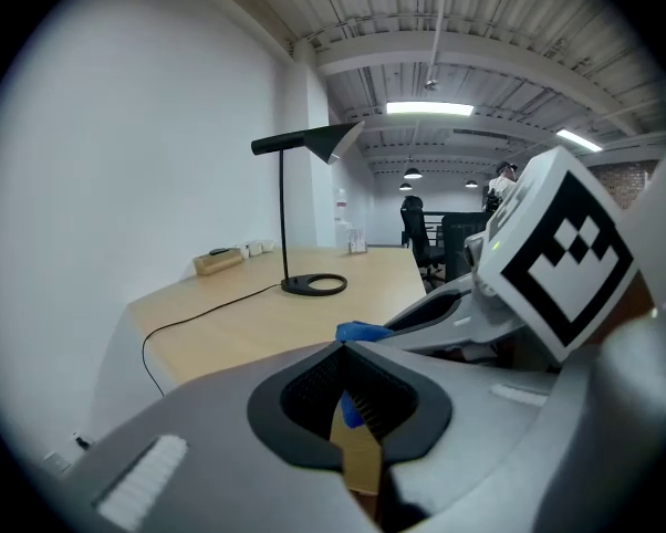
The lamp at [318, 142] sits 37.2 centimeters from the camera.
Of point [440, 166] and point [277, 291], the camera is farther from point [440, 166].
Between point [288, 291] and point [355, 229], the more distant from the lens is point [355, 229].
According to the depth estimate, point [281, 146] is 39.5 centimeters from the camera.
